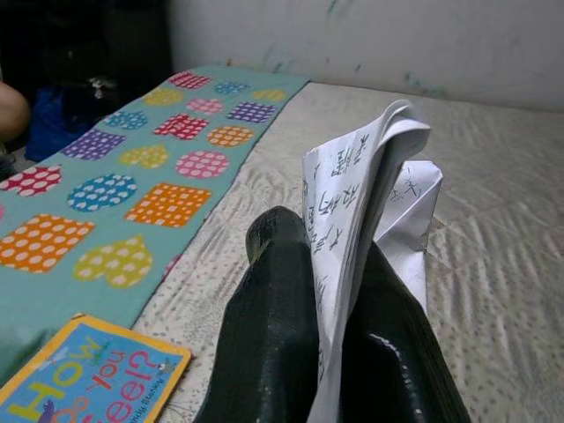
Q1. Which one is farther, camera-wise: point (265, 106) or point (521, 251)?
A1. Point (265, 106)

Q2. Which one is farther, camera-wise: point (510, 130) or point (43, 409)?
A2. Point (510, 130)

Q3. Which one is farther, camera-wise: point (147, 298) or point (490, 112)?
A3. Point (490, 112)

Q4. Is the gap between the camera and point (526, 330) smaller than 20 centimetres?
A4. No

